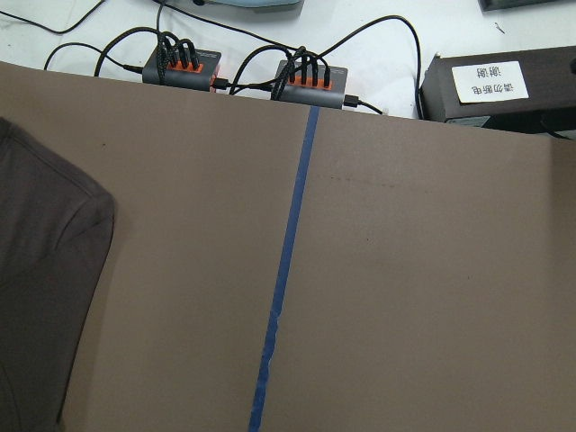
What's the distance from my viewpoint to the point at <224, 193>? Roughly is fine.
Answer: 43 centimetres
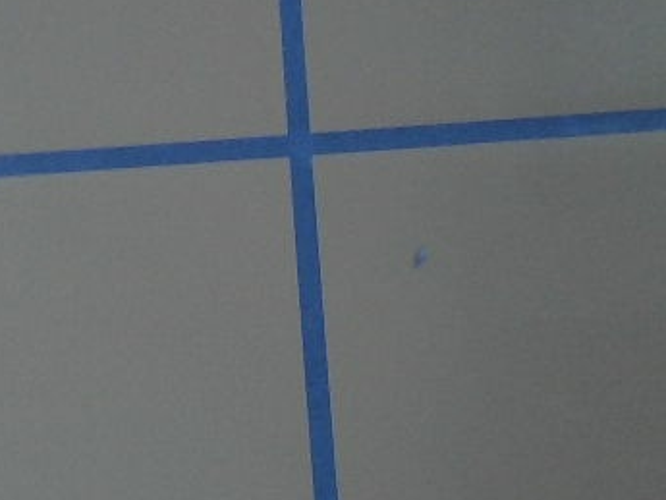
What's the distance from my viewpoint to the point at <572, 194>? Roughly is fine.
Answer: 40 centimetres
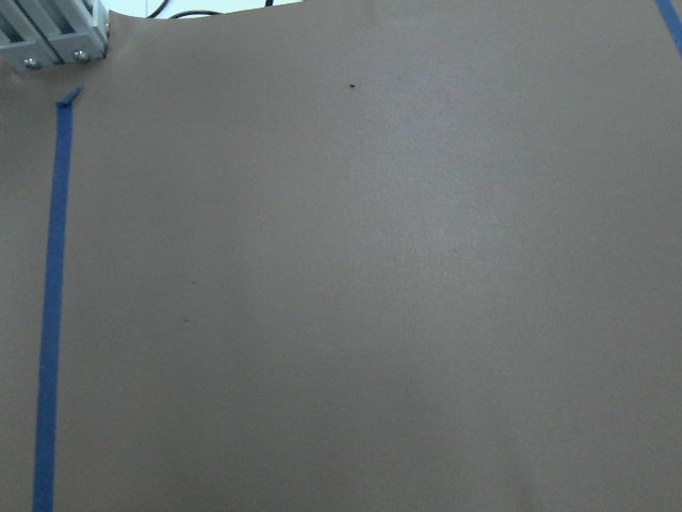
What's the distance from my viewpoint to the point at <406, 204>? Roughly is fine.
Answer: 29 centimetres
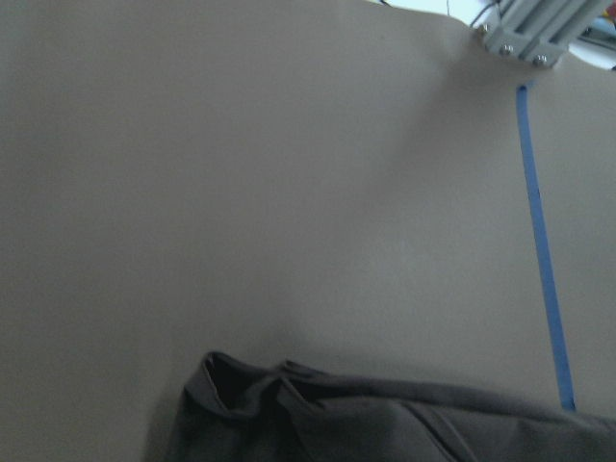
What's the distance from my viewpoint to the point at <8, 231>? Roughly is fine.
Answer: 24 centimetres
